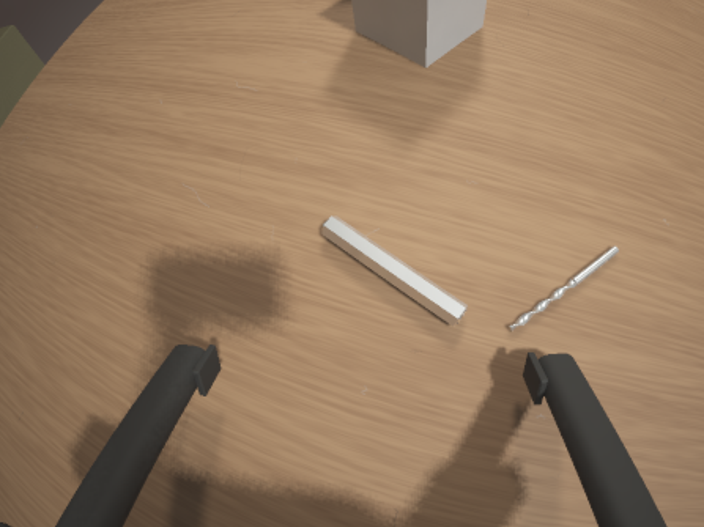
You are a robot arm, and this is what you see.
(1) How far must I translate sideways so my jaws align with the driver bit near <394, 271>?
Solution: right by 0.8 cm
(2) Determine the left-right offset of the drill bit near <569, 285> from the fingertips.
Solution: right by 6.8 cm
(3) In the direction the gripper is pointing, how far off is the driver bit near <394, 271>?
Solution: 2.5 cm
(4) The driver bit near <394, 271>: does the gripper go up or down in its camera picture to point straight at it?
Solution: up
(5) how far the point at <326, 8> from gripper fingers
Solution: 19.0 cm
(6) How far does the camera sit from the drill bit near <569, 285>?
Solution: 13.2 cm
